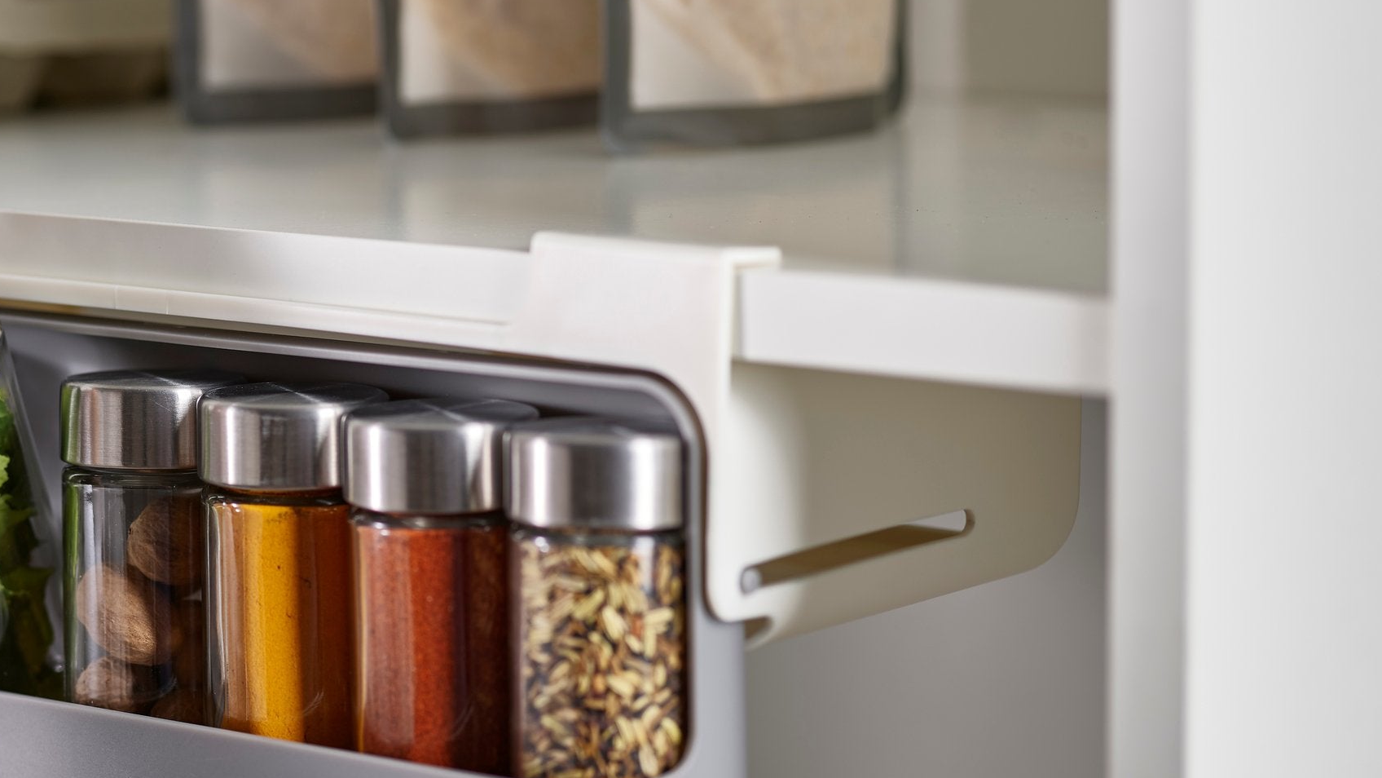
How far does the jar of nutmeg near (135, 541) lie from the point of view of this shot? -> 0.968 meters
